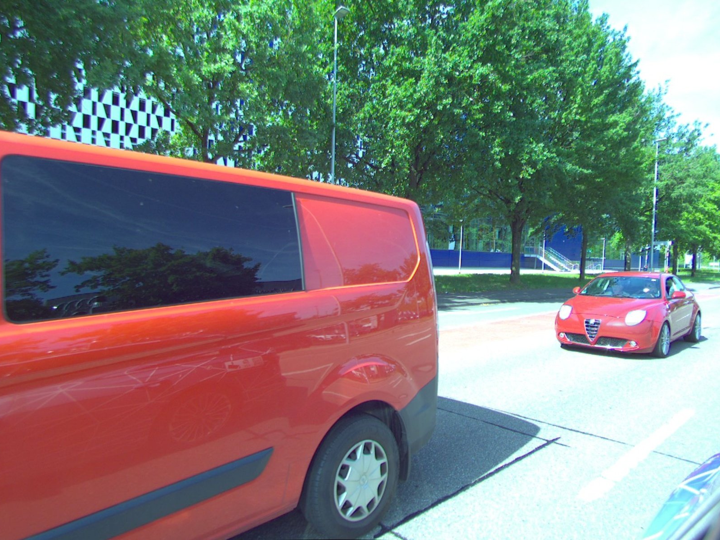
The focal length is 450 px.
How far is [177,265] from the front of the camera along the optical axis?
187 cm

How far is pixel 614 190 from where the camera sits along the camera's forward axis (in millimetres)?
27548

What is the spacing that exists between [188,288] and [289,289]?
1.89 ft

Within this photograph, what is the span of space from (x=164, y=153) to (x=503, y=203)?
2628 cm

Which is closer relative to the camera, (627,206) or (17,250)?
(17,250)

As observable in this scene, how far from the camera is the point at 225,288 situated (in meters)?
1.89

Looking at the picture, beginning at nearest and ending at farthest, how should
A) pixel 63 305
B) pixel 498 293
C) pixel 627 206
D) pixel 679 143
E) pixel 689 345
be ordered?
1. pixel 63 305
2. pixel 689 345
3. pixel 498 293
4. pixel 627 206
5. pixel 679 143

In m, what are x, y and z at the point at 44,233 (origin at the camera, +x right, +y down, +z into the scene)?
(-1.12, -0.12, 1.52)

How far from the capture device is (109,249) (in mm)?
1647

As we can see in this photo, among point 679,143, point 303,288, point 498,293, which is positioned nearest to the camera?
point 303,288

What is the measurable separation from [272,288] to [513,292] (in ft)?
73.5

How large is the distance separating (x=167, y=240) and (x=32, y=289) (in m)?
0.73

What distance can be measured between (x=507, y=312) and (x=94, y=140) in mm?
14536

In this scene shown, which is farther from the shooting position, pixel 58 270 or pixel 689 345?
pixel 689 345

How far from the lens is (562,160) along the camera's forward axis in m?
18.9

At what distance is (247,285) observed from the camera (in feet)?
6.70

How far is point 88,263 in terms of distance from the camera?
167cm

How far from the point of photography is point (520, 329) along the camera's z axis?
10914 mm

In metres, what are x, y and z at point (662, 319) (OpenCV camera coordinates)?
(5.00, 0.79, 7.73)

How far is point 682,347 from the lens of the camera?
8.75 metres

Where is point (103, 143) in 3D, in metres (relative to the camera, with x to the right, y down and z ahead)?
(-1.02, -0.48, 1.71)

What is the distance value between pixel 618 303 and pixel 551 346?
52.8 inches

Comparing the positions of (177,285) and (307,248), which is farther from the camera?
(307,248)
